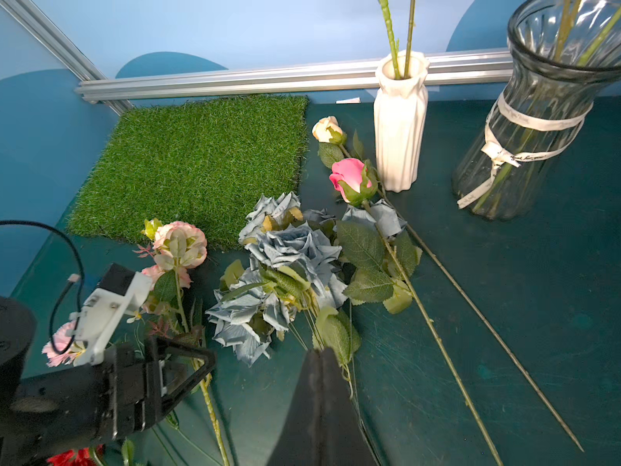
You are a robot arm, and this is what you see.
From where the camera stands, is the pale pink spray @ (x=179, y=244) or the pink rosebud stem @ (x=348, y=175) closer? the pink rosebud stem
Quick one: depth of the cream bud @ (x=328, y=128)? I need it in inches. about 16.9 inches
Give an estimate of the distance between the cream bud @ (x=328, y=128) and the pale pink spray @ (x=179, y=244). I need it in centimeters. about 28.8 centimeters
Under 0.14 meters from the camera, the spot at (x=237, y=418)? nope
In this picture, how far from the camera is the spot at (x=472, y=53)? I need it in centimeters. about 36.4 centimeters
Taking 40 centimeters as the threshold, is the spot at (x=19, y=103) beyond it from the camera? yep
